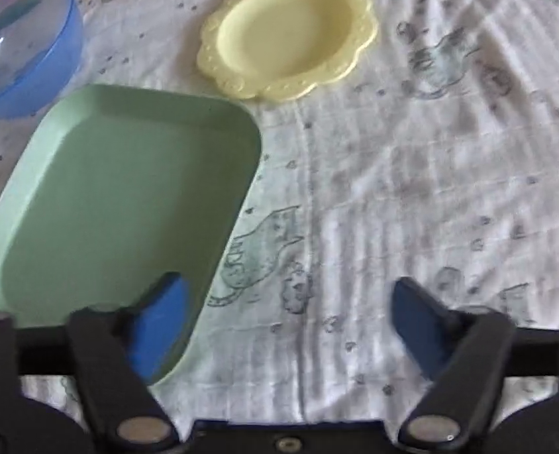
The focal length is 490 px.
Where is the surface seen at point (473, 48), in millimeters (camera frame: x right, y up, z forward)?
(96, 86, 217)

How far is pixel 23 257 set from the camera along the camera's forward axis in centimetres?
23.9

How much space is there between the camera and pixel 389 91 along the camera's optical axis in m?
0.22

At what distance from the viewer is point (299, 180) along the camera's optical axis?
215mm

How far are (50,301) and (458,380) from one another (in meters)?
0.21

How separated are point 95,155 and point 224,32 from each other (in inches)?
3.90

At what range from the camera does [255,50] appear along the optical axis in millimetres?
253

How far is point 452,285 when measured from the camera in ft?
0.58

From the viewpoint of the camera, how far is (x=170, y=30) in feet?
0.91

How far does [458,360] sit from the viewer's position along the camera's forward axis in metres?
0.07

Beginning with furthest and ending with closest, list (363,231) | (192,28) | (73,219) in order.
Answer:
(192,28), (73,219), (363,231)

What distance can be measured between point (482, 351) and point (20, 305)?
0.23 meters

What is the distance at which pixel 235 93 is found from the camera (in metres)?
0.24

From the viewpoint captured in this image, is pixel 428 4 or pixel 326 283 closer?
pixel 326 283

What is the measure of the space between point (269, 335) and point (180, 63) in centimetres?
16.2

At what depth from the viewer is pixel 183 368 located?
0.19 metres

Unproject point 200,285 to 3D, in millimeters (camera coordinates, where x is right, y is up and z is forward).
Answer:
(-33, -25, 205)

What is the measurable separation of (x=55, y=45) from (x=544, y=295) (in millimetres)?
268

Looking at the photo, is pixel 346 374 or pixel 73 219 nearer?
pixel 346 374

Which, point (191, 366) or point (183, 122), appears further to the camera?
point (183, 122)

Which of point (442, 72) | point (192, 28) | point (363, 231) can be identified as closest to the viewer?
point (363, 231)

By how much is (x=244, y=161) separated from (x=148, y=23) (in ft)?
0.44

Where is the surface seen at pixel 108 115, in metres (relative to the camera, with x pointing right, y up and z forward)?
(-0.096, 0.061, 0.260)
